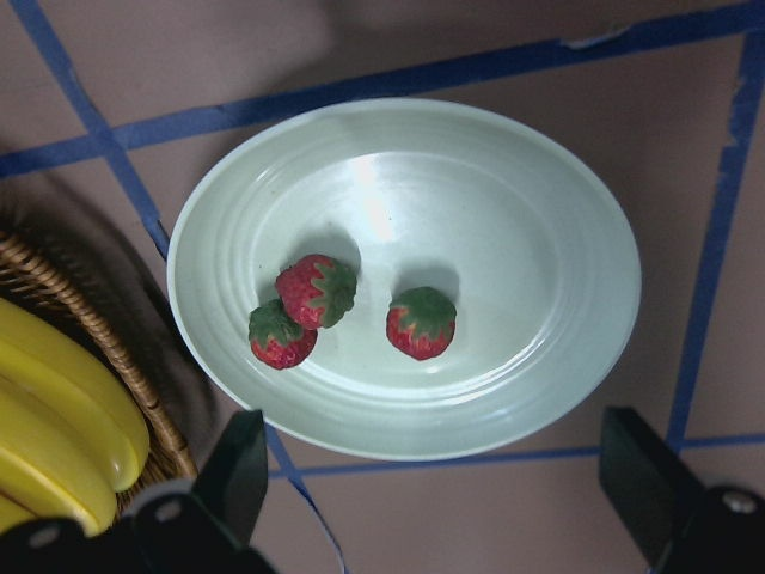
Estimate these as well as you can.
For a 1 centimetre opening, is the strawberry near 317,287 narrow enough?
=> no
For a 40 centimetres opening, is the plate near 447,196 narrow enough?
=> yes
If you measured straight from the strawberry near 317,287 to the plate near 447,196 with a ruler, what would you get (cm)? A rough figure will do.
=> 6 centimetres
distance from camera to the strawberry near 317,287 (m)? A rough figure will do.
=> 0.22 metres
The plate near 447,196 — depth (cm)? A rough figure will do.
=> 22 centimetres
